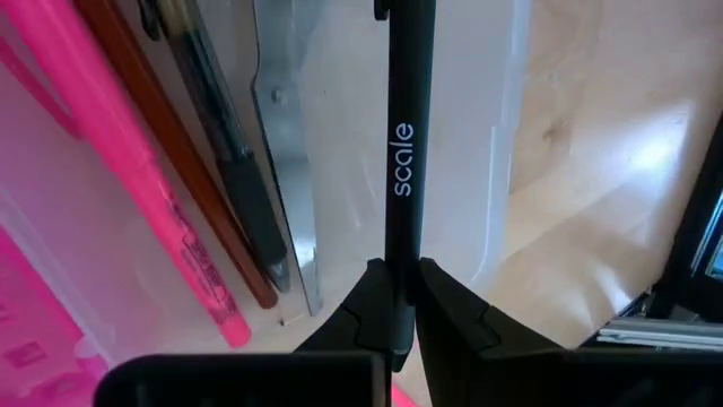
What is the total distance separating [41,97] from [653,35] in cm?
29.0

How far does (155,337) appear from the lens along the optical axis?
0.12 m

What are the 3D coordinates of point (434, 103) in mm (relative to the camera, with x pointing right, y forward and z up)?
(28, 148, 42)

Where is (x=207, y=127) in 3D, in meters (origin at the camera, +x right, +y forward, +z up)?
(-0.043, 0.099, 0.022)

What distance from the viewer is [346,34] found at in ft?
0.38

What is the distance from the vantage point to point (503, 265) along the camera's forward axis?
22.6 cm

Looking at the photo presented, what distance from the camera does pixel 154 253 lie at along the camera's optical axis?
0.11 m

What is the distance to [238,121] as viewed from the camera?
0.344 feet

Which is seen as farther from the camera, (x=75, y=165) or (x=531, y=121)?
(x=531, y=121)

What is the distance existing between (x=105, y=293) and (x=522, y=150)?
0.19 metres

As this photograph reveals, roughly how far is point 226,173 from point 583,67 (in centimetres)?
18.9

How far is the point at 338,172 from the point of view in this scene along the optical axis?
13.4 centimetres

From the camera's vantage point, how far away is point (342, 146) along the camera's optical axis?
5.14 inches

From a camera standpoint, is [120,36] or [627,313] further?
[627,313]

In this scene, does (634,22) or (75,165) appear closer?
(75,165)

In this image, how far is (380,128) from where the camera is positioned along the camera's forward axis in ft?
0.45

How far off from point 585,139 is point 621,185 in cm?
8.2

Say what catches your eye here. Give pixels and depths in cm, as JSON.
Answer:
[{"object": "pink highlighter", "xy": [136, 181], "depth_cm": 9.4}, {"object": "black pen", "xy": [401, 170], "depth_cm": 9.1}]
